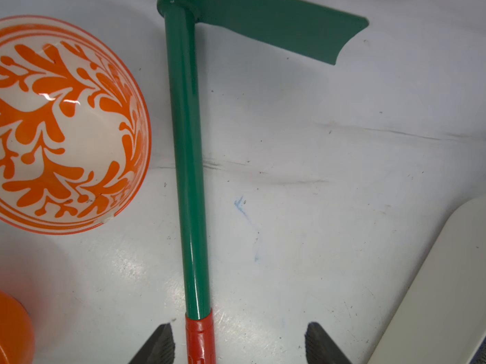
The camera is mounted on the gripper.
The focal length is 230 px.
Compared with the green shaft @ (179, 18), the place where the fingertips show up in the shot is lower.
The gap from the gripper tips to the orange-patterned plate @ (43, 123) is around 18 centimetres.
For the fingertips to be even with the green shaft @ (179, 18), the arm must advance 13 centimetres.
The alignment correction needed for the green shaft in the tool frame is 4 centimetres to the left and 12 centimetres up.
